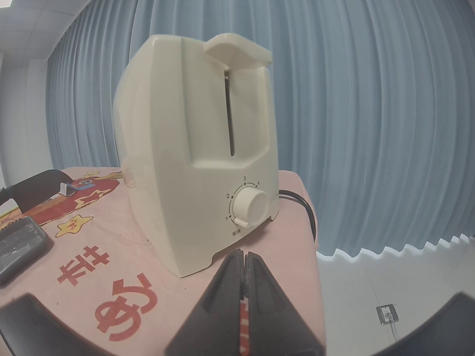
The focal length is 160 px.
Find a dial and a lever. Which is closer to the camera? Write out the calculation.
Dial: pixel (249, 206), depth ~ 10.8 cm
Lever: pixel (238, 51), depth ~ 7.7 cm
Comparison: 7.7 < 10.8
Closer: lever
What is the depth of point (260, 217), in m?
0.119
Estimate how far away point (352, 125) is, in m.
0.703
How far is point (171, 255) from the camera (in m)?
0.092
